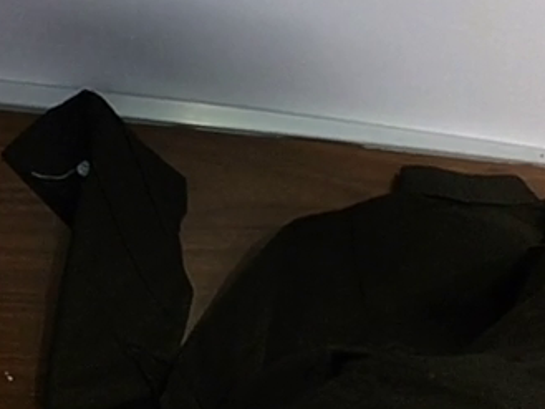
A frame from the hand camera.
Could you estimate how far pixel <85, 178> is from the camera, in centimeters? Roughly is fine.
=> About 33 cm
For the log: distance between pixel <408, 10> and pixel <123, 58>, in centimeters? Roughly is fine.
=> About 21 cm
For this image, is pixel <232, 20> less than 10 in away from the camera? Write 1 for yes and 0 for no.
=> 0
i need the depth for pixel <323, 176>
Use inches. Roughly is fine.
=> About 18 in
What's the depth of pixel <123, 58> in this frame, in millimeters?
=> About 392 mm
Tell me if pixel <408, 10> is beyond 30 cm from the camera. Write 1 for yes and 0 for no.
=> 1
